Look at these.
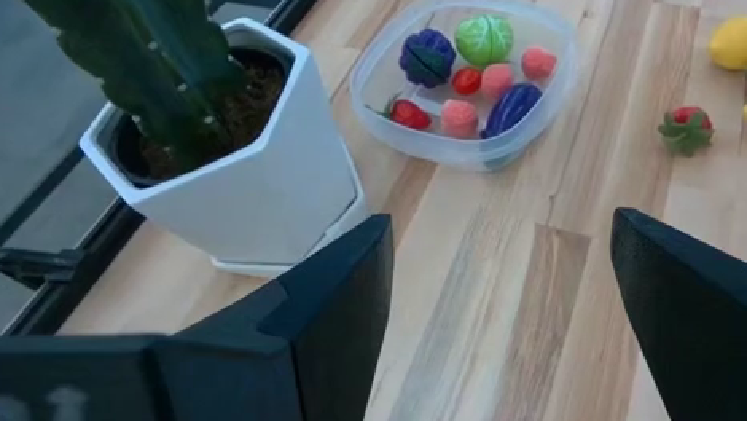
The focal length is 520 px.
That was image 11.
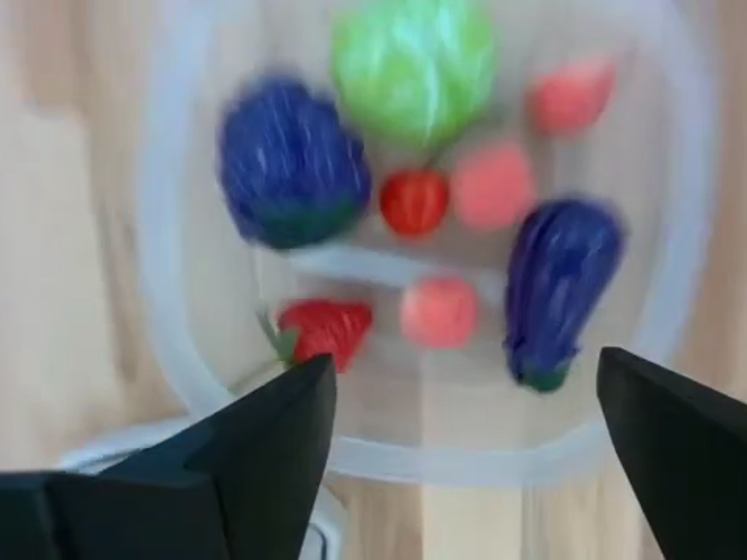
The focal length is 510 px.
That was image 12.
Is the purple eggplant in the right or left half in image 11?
right
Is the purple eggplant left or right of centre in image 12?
right
